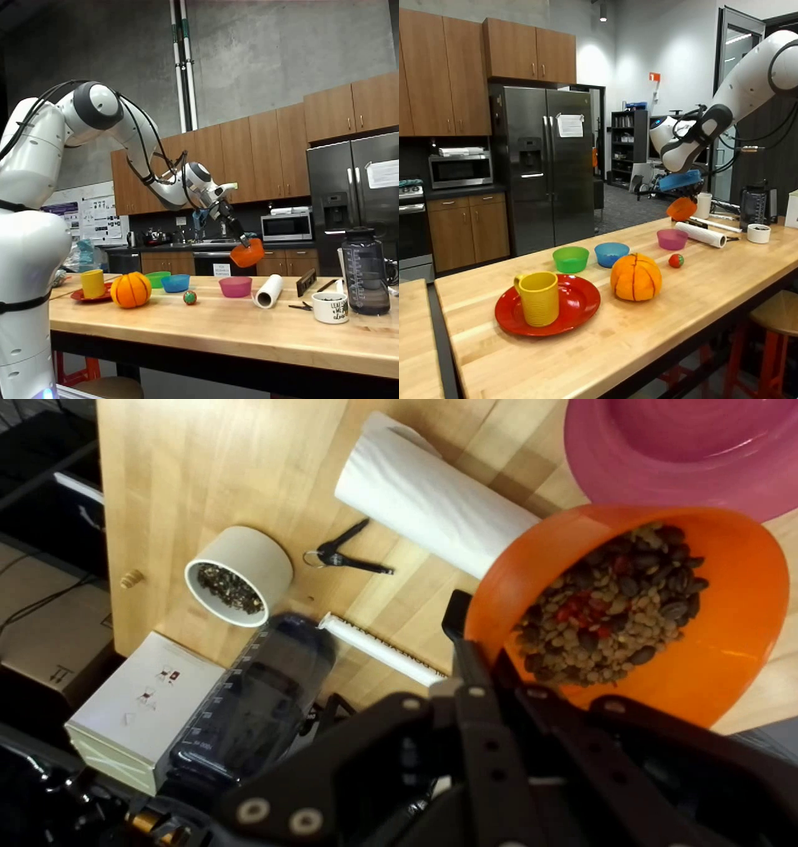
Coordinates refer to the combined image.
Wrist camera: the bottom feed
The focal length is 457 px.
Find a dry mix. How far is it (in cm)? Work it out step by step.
Pixel: (611, 614)
Edges: (531, 673), (690, 552)
Size in pixels = sqrt((690 - 531)**2 + (673 - 552)**2) = 200 px
Physical size ~ 8.0 cm
Distance = focal length * physical size / size in pixels = 457 * 8.0 / 200 = 18.3 cm
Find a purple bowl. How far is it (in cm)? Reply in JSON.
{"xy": [680, 476], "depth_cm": 25.3}
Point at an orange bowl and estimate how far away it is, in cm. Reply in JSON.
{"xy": [742, 629], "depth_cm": 18.1}
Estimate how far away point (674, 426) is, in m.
0.241
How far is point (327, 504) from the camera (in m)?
0.370
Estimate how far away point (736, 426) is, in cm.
23.3
